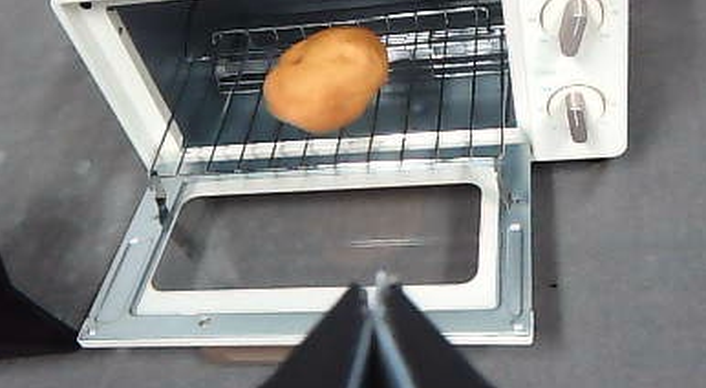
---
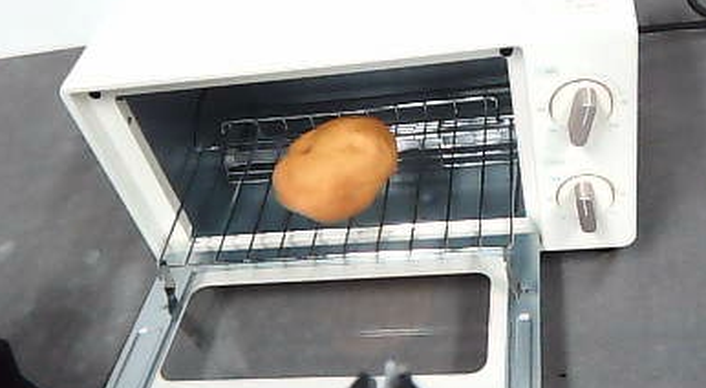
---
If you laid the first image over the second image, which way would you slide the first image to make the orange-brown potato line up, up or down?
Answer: Down
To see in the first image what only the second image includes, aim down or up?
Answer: Up
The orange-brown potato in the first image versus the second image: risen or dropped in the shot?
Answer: Risen
